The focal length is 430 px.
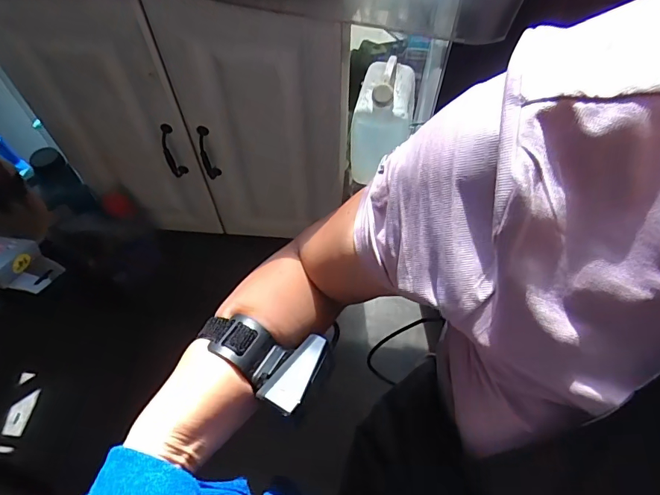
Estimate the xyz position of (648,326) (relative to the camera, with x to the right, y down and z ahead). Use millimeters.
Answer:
(130, 32, 176)

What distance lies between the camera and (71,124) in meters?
0.72

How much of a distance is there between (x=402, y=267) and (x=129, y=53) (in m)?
0.54

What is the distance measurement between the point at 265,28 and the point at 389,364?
46.7cm

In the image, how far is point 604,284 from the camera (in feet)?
0.59

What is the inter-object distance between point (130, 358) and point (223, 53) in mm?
674

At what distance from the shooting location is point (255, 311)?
0.33 meters

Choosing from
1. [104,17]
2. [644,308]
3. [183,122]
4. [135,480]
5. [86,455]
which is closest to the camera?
[644,308]

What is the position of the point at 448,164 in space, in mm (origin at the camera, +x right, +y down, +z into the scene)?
(58, -40, 210)

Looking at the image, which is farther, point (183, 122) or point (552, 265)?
point (183, 122)

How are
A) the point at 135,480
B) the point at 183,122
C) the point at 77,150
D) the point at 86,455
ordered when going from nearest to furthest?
the point at 135,480, the point at 183,122, the point at 77,150, the point at 86,455

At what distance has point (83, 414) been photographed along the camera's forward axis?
87.4 cm

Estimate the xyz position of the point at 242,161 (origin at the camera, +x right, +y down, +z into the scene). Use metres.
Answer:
(-0.152, -0.149, 0.747)

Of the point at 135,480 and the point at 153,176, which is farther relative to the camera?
the point at 153,176

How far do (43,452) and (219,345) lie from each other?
74.1 cm

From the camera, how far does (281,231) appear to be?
0.91m

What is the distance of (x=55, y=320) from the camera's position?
2.800ft

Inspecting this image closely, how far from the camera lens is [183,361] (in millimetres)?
958

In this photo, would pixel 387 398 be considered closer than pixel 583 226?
No

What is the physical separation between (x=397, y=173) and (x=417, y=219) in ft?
0.11

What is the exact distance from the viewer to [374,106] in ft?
2.95

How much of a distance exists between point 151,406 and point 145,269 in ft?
0.99

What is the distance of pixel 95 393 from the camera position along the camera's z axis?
2.923 feet
